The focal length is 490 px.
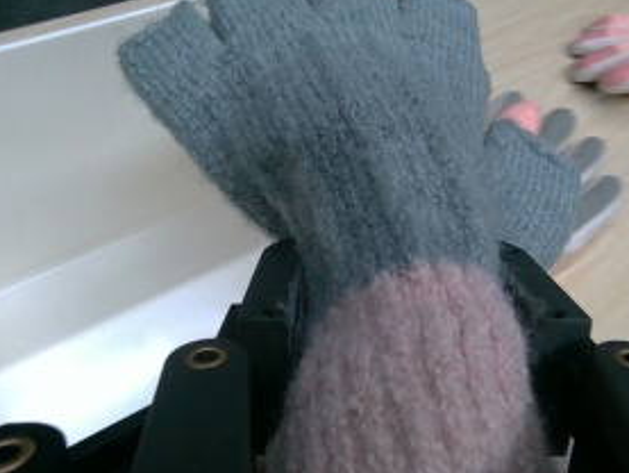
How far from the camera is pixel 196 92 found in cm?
10.3

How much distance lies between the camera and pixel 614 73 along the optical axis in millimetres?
397

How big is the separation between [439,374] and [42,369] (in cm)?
27.5

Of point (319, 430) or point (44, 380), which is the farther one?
point (44, 380)

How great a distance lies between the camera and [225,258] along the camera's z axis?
0.320 m

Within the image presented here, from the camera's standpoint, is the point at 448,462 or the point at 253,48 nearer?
the point at 448,462

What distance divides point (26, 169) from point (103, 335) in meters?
0.100

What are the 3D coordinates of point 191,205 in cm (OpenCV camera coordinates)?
(-8.0, -2.0, 33.0)

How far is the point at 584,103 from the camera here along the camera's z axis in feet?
1.378

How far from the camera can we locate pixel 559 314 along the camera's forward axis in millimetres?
75

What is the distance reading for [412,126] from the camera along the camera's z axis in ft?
0.308

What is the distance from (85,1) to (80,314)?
52.56 inches

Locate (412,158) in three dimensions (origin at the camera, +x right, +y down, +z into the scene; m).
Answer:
(0.018, -0.014, 0.090)

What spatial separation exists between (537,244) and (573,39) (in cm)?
44.1

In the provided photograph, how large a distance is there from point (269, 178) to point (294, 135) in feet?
0.034

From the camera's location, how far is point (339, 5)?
0.130 m

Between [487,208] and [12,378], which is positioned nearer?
[487,208]

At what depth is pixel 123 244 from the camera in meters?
0.317

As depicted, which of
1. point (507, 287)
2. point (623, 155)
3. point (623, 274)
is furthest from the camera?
point (623, 155)

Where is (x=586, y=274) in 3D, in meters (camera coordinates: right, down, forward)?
(0.193, 0.027, 0.336)

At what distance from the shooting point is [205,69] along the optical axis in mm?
107

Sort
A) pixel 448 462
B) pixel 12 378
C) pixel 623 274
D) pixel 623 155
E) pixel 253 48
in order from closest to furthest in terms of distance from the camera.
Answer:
1. pixel 448 462
2. pixel 253 48
3. pixel 12 378
4. pixel 623 274
5. pixel 623 155

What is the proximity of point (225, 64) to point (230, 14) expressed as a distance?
1.7cm
